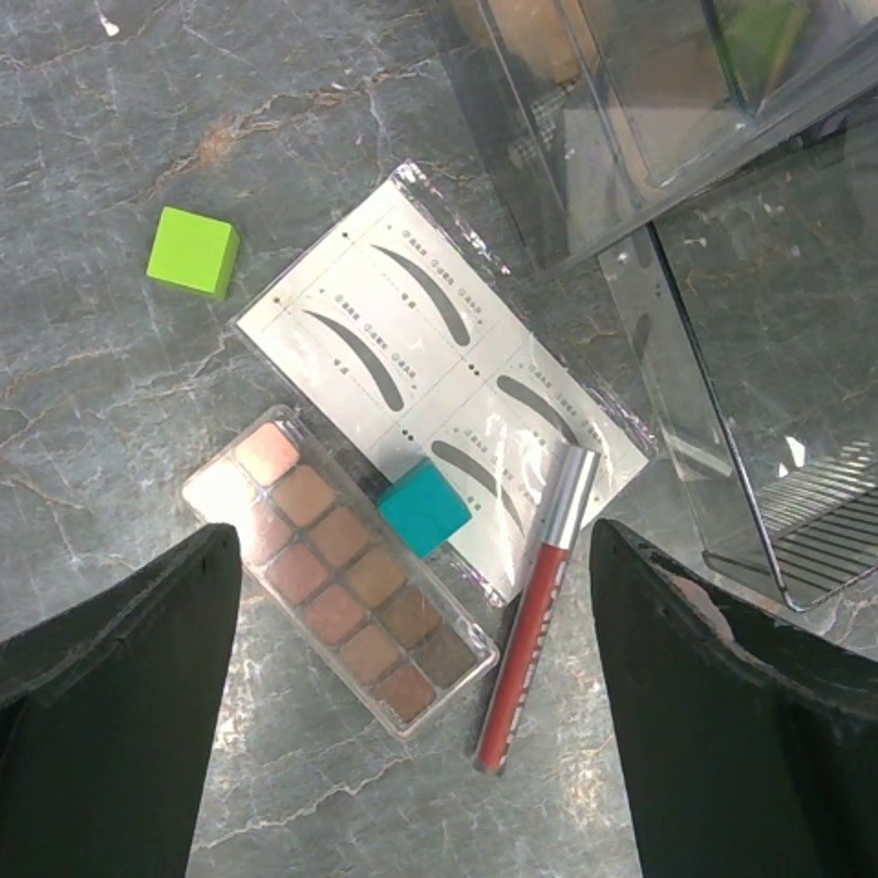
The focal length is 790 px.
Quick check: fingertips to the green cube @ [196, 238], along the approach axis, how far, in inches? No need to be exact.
~6 in
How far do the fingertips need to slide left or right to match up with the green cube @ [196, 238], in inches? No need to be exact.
Left: 3 in
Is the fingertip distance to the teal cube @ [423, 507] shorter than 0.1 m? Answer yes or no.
No
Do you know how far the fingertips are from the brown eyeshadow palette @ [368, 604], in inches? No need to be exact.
~6 in
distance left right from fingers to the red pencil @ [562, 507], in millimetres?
Right: 57 mm
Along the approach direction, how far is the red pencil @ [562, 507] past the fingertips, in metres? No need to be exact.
~0.09 m
